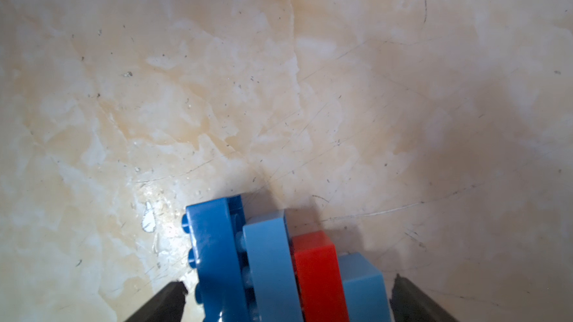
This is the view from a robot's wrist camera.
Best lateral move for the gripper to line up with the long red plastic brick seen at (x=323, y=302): right.
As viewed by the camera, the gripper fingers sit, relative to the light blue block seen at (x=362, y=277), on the left.
